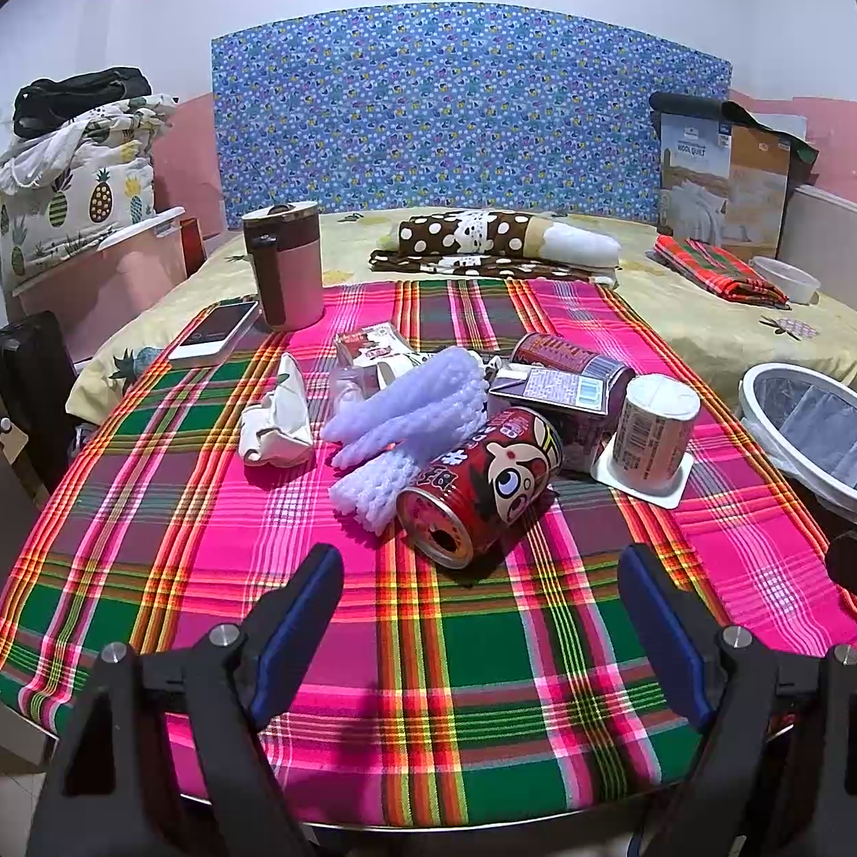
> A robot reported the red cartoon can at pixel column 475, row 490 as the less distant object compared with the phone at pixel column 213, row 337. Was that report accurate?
yes
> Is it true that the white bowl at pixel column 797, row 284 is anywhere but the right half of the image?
no
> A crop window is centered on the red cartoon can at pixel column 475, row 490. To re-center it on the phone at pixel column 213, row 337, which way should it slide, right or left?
left
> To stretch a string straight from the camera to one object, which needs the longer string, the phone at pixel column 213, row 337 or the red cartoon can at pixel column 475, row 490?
the phone
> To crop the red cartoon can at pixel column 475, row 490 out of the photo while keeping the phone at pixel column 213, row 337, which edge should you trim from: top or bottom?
bottom
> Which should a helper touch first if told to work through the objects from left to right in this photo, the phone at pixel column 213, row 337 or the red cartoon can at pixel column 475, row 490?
the phone
